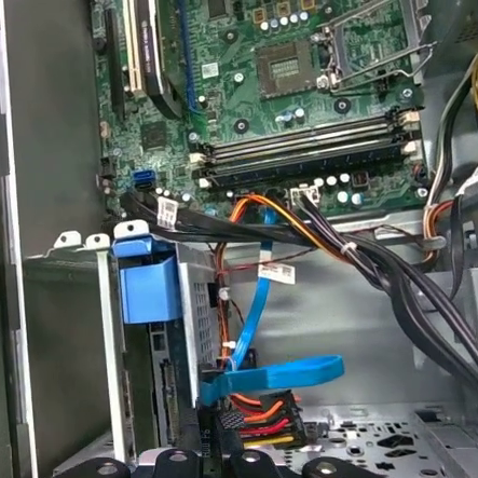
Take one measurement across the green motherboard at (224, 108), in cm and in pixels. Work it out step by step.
True size ≈ 25.1 cm
Opposite edges: (100, 109), (420, 107)
Apparent size = √((420 - 100)² + (109 - 107)²) = 320 px
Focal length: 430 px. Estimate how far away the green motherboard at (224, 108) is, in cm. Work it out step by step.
Depth = focal length × true size / apparent size = 430 × 25.1 / 320 = 33.7 cm
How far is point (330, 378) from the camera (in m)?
0.174
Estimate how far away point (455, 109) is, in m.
0.287
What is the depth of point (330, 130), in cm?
31.0
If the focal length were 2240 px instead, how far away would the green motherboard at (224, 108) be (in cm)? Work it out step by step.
Depth = focal length × true size / apparent size = 2240 × 25.1 / 320 = 175.7 cm
